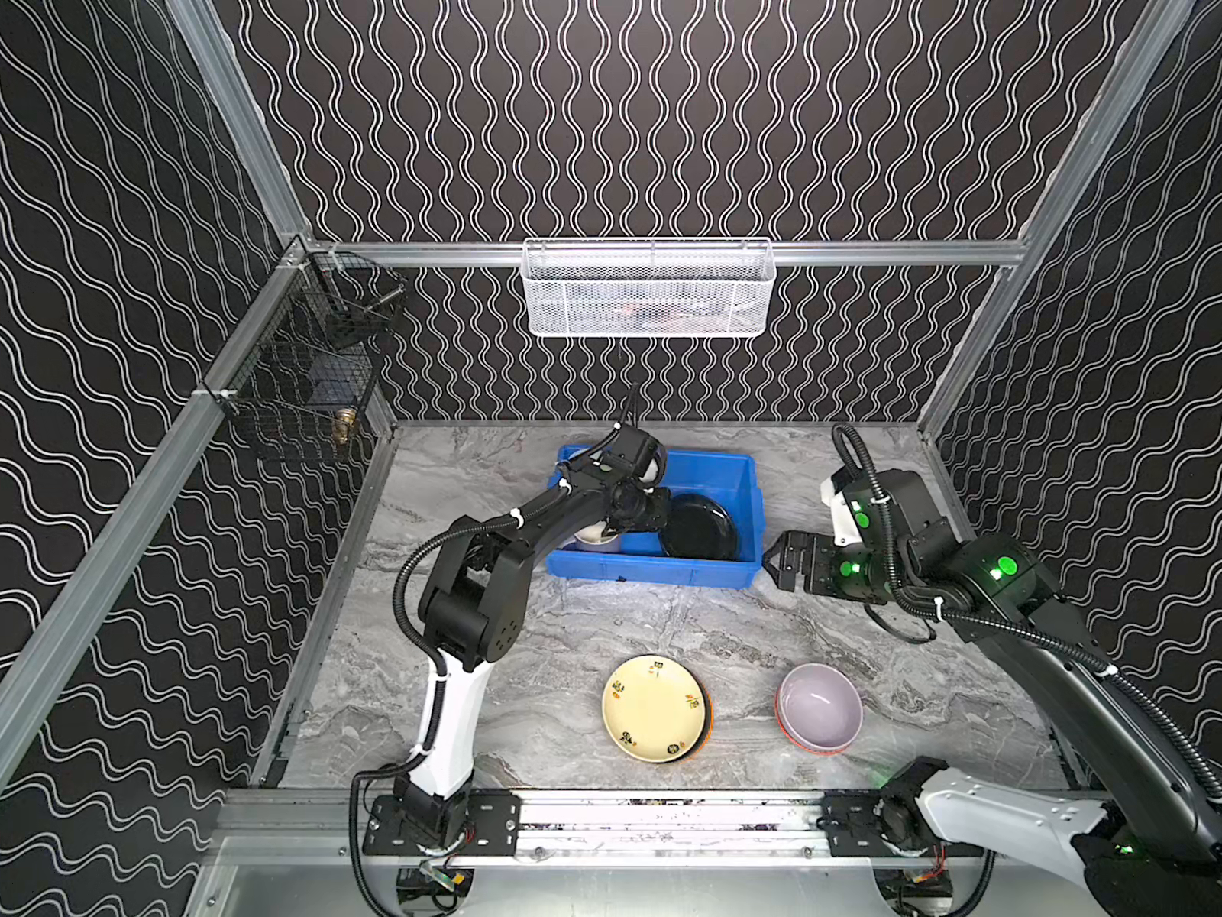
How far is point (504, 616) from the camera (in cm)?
55.6
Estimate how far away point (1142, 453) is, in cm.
73.2
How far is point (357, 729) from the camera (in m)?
0.842
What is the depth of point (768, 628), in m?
0.938
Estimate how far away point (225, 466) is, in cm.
78.0
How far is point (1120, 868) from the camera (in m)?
0.424
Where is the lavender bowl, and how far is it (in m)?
(819, 708), 0.831 m
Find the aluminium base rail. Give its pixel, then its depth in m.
(507, 828), 0.751 m
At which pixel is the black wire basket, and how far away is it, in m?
(303, 387), 0.950 m
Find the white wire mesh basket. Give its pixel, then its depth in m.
(717, 296), 0.963 m
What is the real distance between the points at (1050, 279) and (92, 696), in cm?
139.0
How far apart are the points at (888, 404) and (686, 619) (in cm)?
67.0
